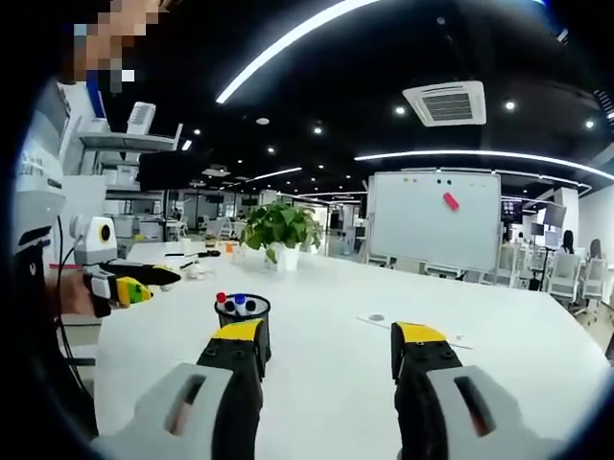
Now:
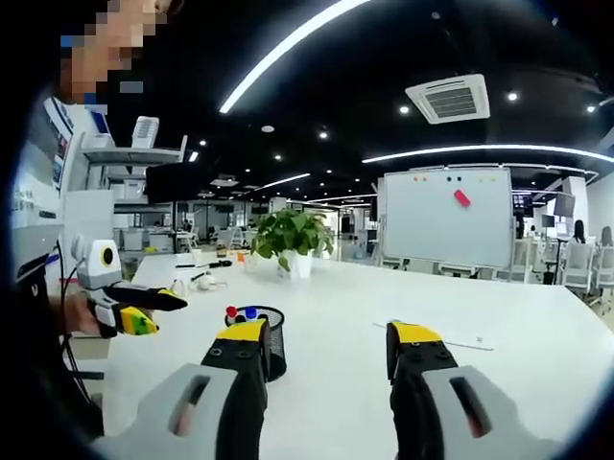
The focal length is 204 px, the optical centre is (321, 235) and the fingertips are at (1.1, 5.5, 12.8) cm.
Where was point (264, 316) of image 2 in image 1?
[252, 303]
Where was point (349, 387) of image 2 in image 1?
[335, 377]
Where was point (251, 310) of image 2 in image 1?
[240, 297]
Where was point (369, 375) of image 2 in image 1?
[358, 369]
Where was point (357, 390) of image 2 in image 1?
[343, 381]
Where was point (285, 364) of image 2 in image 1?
[270, 351]
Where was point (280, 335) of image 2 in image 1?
[266, 323]
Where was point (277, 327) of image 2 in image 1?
[263, 314]
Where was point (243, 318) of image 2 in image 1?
[232, 304]
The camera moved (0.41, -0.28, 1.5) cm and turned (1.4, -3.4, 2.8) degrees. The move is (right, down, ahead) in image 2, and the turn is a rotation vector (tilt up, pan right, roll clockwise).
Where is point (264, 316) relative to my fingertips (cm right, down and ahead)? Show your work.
In image 1: (252, 303)
Lens distortion: small
With the camera's turn undone = (252, 303) rotated by (-1.4, 3.4, -2.8) degrees = (268, 310)
Shift in y = 310 - 316 = -6 px, too small to triangulate
Estimated depth ≈ 24.3 cm
Right of the camera ≈ -7.3 cm
Down from the camera ≈ 10.6 cm
From the fingertips = (right, down, depth) - fingertips = (-7.3, 10.6, 24.3) - (1.1, 5.5, 12.8) = (-8.4, 5.1, 11.5) cm
Between the fingers? no
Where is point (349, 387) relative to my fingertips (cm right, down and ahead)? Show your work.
In image 1: (335, 377)
Lens distortion: too large to triangulate
Estimated depth ≈ 23.2 cm
Right of the camera ≈ 4.1 cm
Down from the camera ≈ 22.2 cm
From the fingertips = (right, down, depth) - fingertips = (4.1, 22.2, 23.2) - (1.1, 5.5, 12.8) = (3.0, 16.7, 10.4) cm
Between the fingers? no
